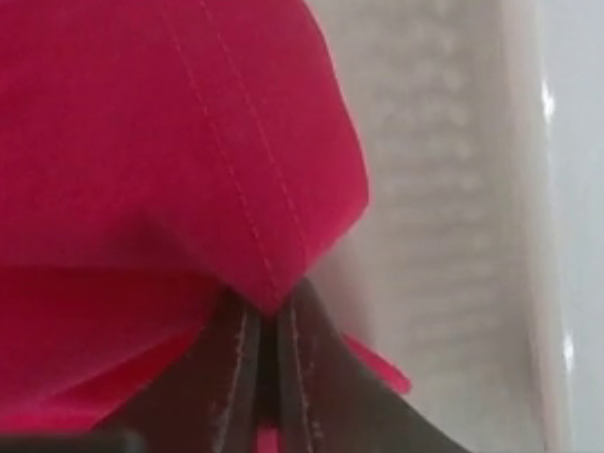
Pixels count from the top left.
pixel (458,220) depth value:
24cm
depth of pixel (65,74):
13cm
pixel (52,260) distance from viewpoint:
14cm
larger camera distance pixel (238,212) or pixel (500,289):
Pixel (500,289)
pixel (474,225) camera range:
24cm
